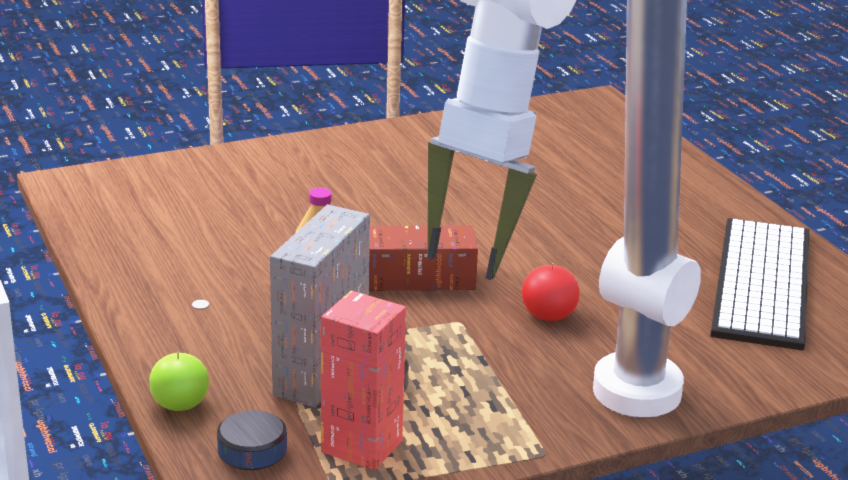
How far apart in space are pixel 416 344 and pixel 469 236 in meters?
0.219

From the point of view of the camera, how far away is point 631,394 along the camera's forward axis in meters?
1.977

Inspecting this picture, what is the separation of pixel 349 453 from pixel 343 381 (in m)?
0.102

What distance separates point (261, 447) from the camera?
185.3 centimetres

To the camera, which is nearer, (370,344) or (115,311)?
(370,344)

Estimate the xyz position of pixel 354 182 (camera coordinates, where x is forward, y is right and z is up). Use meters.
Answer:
(2.577, -0.116, 0.096)

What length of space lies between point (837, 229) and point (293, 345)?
2.498 m

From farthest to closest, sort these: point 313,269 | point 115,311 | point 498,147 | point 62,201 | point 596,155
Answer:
point 596,155 → point 62,201 → point 115,311 → point 313,269 → point 498,147

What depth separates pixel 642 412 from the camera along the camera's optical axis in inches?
78.06

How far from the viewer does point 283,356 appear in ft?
6.465

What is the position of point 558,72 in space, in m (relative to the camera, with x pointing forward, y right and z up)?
(5.033, 0.440, 0.548)

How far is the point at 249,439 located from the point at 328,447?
0.099 meters

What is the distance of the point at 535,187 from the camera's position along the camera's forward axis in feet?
8.467

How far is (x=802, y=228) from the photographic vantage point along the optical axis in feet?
8.007

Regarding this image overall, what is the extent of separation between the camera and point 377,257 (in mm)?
2233

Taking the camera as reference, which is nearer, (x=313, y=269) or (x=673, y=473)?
(x=313, y=269)

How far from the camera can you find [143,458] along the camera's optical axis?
3116 millimetres
